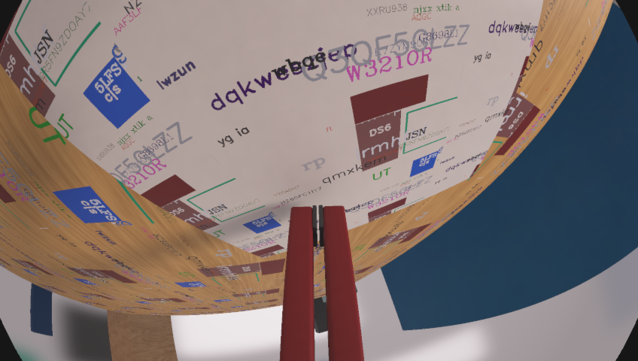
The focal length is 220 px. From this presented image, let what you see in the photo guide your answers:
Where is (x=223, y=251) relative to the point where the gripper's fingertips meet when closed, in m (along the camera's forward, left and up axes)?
(0.040, 0.073, -0.037)

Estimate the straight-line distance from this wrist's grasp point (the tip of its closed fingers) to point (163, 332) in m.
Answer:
1.765

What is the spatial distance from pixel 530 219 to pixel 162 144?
598 mm

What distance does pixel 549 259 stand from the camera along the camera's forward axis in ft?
0.832

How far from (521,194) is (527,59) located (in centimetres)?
45.5

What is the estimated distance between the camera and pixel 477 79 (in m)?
0.073

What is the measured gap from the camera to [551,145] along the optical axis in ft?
0.839

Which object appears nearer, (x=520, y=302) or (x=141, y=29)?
(x=141, y=29)

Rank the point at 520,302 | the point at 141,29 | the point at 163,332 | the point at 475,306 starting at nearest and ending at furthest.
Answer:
the point at 141,29
the point at 520,302
the point at 475,306
the point at 163,332

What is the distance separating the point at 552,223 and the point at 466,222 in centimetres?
26.3

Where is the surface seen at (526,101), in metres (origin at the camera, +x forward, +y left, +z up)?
(0.095, -0.146, 0.056)

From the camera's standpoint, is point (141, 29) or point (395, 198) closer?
point (141, 29)

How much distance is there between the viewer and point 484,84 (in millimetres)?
76

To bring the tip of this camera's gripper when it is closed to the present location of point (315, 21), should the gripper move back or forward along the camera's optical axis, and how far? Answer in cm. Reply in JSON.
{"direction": "back", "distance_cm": 6.5}

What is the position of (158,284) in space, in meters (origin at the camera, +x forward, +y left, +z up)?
(0.200, 0.206, -0.134)

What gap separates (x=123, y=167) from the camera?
0.061 m

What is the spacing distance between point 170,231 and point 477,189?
0.996ft

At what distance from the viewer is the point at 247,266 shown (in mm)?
196

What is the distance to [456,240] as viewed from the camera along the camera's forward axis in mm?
541

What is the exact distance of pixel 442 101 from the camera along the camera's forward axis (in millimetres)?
80

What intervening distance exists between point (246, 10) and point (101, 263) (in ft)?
0.799

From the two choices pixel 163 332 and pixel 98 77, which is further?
pixel 163 332

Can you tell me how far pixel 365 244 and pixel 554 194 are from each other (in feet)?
1.443

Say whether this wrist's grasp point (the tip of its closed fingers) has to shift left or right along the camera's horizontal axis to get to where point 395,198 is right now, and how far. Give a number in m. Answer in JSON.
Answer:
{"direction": "right", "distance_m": 0.057}

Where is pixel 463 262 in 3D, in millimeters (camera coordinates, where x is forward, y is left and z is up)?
(508, -429, -242)

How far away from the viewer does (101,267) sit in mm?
128

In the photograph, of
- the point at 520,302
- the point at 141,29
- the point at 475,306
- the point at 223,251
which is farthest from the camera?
the point at 475,306
